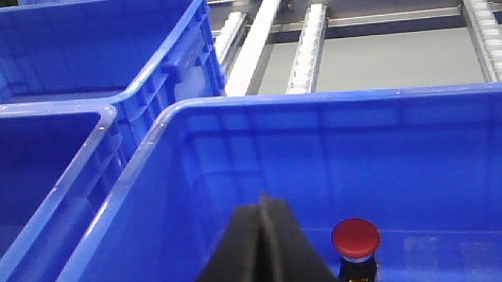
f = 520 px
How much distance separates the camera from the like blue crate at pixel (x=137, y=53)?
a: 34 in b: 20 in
a
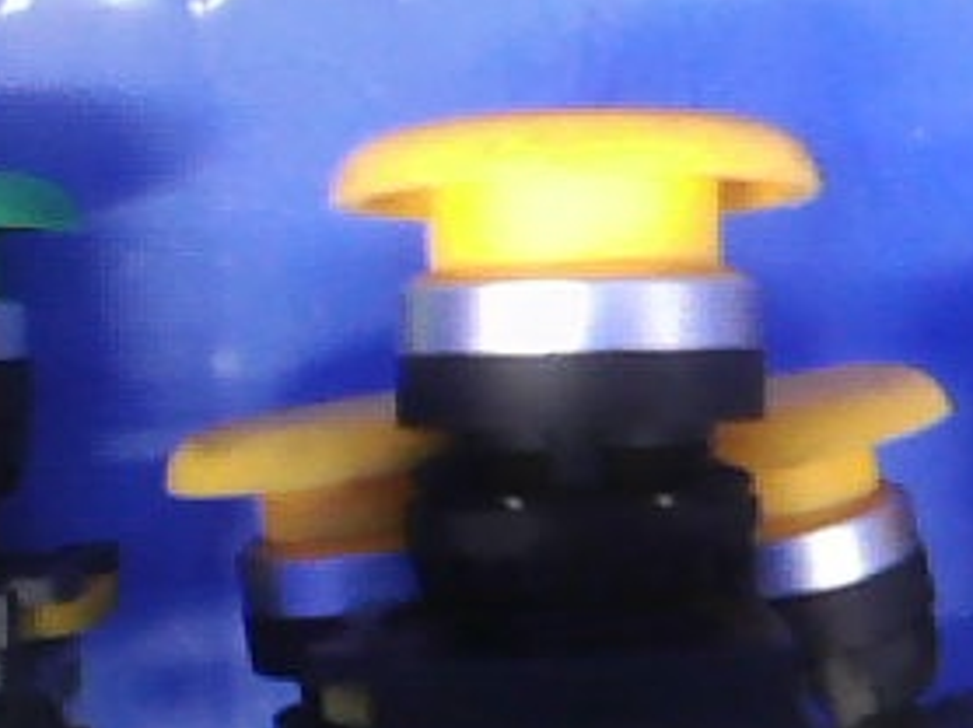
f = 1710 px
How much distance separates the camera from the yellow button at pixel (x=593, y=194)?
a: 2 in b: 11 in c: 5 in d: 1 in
c
